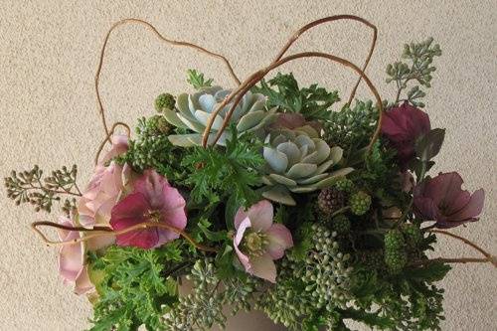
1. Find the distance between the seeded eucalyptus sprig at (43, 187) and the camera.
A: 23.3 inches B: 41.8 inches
B
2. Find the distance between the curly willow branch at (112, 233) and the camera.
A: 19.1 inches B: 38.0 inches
B
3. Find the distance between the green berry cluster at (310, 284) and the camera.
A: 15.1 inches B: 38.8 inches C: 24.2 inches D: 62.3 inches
B
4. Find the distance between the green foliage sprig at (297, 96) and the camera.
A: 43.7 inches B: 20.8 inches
A
